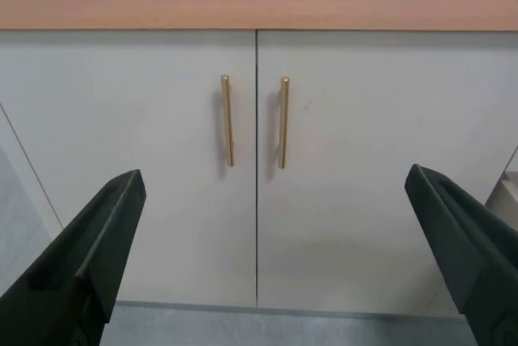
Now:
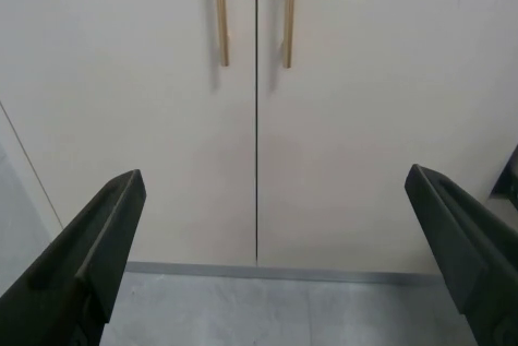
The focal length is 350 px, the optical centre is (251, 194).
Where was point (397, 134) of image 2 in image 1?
[376, 211]
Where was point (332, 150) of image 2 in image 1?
[320, 221]
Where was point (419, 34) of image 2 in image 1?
[391, 141]
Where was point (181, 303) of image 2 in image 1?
[190, 337]
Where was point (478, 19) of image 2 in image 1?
[439, 131]
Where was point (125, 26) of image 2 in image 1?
[148, 133]
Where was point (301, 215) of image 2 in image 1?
[295, 269]
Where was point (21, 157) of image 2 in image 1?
[54, 223]
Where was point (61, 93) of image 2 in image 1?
[91, 178]
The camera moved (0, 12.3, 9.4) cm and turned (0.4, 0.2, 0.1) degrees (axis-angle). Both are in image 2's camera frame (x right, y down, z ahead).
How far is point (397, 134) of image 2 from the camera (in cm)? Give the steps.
In image 1: (376, 211)
Lens distortion: small
Corrected for the turn = (376, 211) rotated by (-0.4, -0.2, -0.1) degrees = (375, 213)
Shift in y = 213 - 134 = 79 px
Pixels from centre = 213 - 194 = 19 px
Depth = (focal length * move down - pixels from centre * move ahead) / shift = (350 * 12.3 - 19 * 9.4) / 79 = (4305 - 178.6) / 79 = 4126.4 / 79 = 52.2 cm
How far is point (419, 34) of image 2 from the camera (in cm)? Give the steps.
In image 1: (391, 141)
Lens distortion: small
Corrected for the turn = (391, 141) rotated by (-0.4, -0.2, -0.1) degrees = (389, 143)
Shift in y = 143 - 34 = 109 px
Pixels from centre = 143 - 194 = -51 px
Depth = (focal length * move down - pixels from centre * move ahead) / shift = (350 * 12.3 - (-51) * 9.4) / 109 = (4305 - (-479.4)) / 109 = 4784.4 / 109 = 43.9 cm
